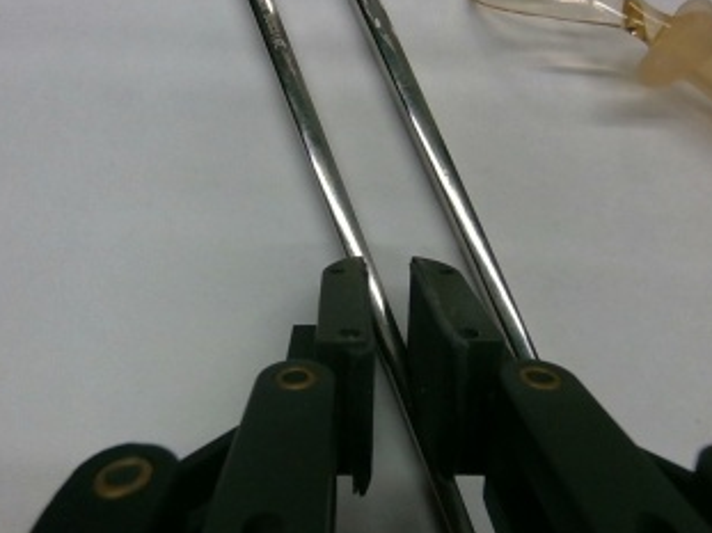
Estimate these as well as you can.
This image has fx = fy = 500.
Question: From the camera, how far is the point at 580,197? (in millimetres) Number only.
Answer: 119

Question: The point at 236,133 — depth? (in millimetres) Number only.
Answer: 122

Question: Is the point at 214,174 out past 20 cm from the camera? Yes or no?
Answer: no

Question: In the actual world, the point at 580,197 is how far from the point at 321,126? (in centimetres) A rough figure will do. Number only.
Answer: 6

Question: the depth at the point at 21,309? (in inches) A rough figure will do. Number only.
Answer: 4

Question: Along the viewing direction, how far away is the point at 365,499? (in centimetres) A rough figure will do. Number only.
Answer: 10

